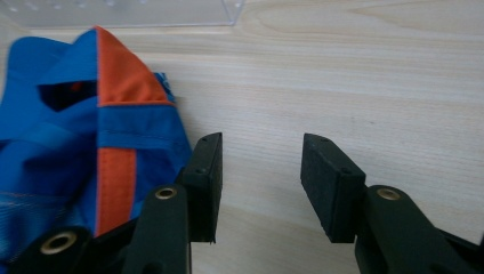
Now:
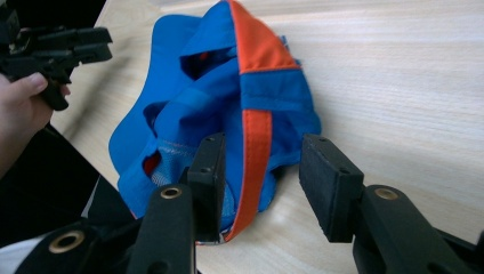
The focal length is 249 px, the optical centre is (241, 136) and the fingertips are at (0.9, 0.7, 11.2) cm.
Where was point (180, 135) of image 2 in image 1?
[24, 181]
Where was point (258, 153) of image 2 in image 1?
[117, 199]
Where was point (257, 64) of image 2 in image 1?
[120, 98]
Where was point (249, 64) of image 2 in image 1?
[110, 97]
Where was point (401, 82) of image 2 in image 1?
[269, 121]
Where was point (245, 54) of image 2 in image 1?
[108, 86]
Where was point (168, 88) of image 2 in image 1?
[23, 123]
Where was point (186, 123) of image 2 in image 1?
[34, 166]
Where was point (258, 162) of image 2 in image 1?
[117, 210]
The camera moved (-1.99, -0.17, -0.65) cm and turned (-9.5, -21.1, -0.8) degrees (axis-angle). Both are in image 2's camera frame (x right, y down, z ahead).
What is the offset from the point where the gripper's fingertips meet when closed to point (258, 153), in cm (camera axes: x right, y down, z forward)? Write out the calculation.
In image 1: (117, 199)
Lens distortion: small
Corrected for the turn = (117, 199) rotated by (9.5, 21.1, 0.8) degrees = (219, 151)
Parallax in x = 219 − 258 = -39 px
Pixels from centre = 219 − 241 = -22 px
Depth = (focal length × move right − pixels from centre × move ahead) / parallax = (249 × (-1.99) − (-22) × (-0.65)) / (-39) = (-495.51 − 14.3) / (-39) = -509.81 / (-39) = 13.1 cm
Right of the camera = (x − centre x) × depth / focal length = (258 − 241) × 13.1 / 249 = 0.9 cm
Down from the camera = (y − centre y) × depth / focal length = (153 − 136) × 13.1 / 249 = 0.9 cm
Offset = (right, down, depth) − fingertips = (0.9, 0.9, 13.1) − (0.9, 0.7, 11.2) = (0.0, 0.2, 1.9) cm
Would the fingertips close on that exact spot? no
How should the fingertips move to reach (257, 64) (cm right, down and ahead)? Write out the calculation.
In image 1: (120, 98)
Lens distortion: small
Corrected for the turn = (120, 98) rotated by (9.5, 21.1, 0.8) degrees = (219, 59)
Parallax in x = 219 − 257 = -38 px
Pixels from centre = 219 − 241 = -22 px
Depth = (focal length × move right − pixels from centre × move ahead) / parallax = (249 × (-1.99) − (-22) × (-0.65)) / (-38) = (-495.51 − 14.3) / (-38) = -509.81 / (-38) = 13.4 cm
Right of the camera = (x − centre x) × depth / focal length = (257 − 241) × 13.4 / 249 = 0.9 cm
Down from the camera = (y − centre y) × depth / focal length = (64 − 136) × 13.4 / 249 = -3.9 cm
Offset = (right, down, depth) − fingertips = (0.9, -3.9, 13.4) − (0.9, 0.7, 11.2) = (0.0, -4.6, 2.2) cm
Would the fingertips close on that exact spot? no
